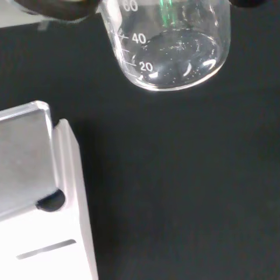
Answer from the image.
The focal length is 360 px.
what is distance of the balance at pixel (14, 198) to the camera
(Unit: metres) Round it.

about 0.37 m

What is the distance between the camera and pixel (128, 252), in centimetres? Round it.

about 37 cm

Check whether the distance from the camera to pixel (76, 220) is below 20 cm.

no

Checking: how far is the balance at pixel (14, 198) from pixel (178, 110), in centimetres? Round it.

about 26 cm

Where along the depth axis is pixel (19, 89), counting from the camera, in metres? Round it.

about 0.62 m

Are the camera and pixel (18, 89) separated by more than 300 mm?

yes

